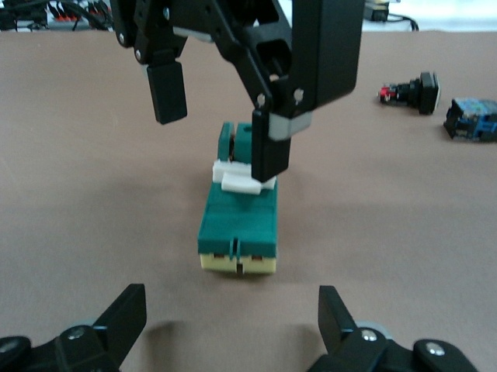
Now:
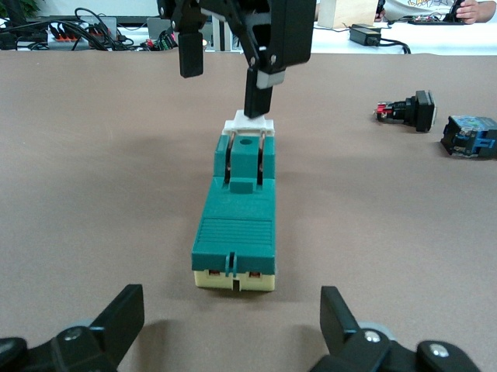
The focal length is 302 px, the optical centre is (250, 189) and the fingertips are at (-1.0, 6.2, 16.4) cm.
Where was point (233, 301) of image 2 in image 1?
[236, 282]
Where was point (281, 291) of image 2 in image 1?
[282, 273]
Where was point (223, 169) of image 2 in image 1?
[226, 156]
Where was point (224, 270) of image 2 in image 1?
[228, 254]
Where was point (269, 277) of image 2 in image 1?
[270, 260]
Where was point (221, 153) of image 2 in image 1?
[225, 140]
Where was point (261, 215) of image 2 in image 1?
[263, 202]
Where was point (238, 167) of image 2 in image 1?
[241, 154]
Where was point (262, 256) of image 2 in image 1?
[264, 241]
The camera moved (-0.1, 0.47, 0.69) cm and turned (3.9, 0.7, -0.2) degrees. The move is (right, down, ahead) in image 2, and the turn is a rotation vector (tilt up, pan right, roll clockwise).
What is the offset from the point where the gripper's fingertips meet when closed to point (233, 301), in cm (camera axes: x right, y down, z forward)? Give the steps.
Same point in image 1: (236, 282)
Lens distortion: small
With the camera's turn undone = (236, 282) rotated by (-3.9, -0.7, 0.2) degrees = (232, 305)
Parallax in y = 305 - 301 = 4 px, too small to triangulate
Estimated depth ≈ 16.2 cm
Right of the camera = (x - centre x) * depth / focal length = (233 - 250) * 16.2 / 302 = -0.9 cm
Down from the camera = (y - centre y) * depth / focal length = (301 - 189) * 16.2 / 302 = 6.0 cm
Offset = (right, down, depth) - fingertips = (-0.9, 6.0, 16.2) - (-1.0, 6.2, 16.4) = (0.1, -0.2, -0.2) cm
Would the fingertips close on that exact spot? yes
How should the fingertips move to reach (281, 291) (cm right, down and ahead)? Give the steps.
Same point in image 1: (282, 273)
Lens distortion: small
With the camera's turn undone = (282, 273) rotated by (-3.9, -0.7, 0.2) degrees = (279, 296)
Parallax in y = 296 - 291 = 5 px, too small to triangulate
Estimated depth ≈ 16.7 cm
Right of the camera = (x - centre x) * depth / focal length = (281 - 250) * 16.7 / 302 = 1.7 cm
Down from the camera = (y - centre y) * depth / focal length = (291 - 189) * 16.7 / 302 = 5.6 cm
Offset = (right, down, depth) - fingertips = (1.7, 5.6, 16.7) - (-1.0, 6.2, 16.4) = (2.7, -0.6, 0.3) cm
Would the fingertips close on that exact spot? maybe
